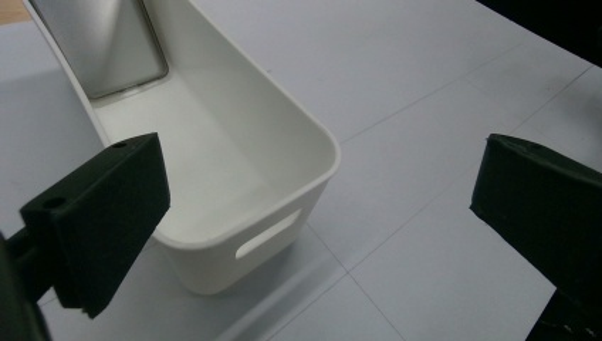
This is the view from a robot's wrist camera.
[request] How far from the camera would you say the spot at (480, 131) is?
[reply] 34.1 cm.
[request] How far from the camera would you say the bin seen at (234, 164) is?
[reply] 25.5 cm.
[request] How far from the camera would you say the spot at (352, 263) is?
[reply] 22.4 cm.
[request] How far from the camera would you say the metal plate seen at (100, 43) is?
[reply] 26.0 cm.
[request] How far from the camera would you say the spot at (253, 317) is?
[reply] 19.1 cm.
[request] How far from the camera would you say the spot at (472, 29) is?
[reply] 48.9 cm.
